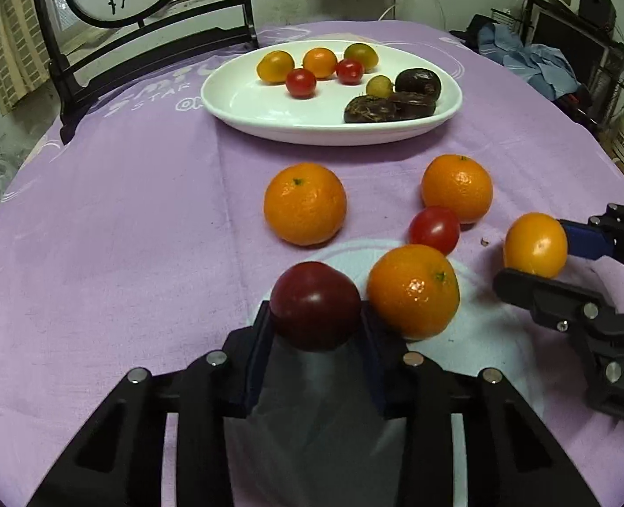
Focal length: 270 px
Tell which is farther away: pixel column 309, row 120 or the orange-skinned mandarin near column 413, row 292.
pixel column 309, row 120
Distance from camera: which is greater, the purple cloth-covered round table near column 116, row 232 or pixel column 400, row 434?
purple cloth-covered round table near column 116, row 232
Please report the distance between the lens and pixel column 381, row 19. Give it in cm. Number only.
75.7
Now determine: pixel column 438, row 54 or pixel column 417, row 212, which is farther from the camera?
pixel column 438, row 54
